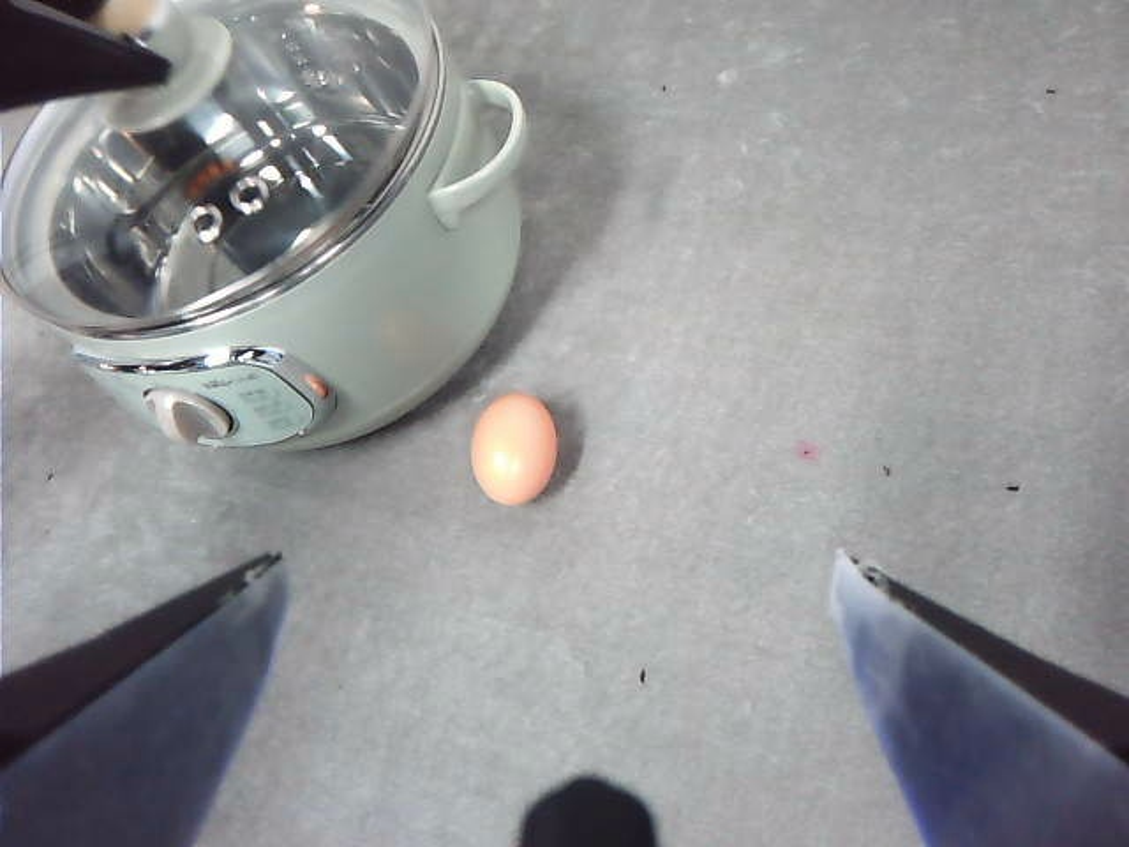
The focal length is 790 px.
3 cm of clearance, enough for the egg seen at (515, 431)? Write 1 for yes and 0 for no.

0

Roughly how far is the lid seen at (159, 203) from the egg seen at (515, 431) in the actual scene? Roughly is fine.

25 cm

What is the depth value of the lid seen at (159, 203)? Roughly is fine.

45 cm

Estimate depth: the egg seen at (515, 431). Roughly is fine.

39 cm

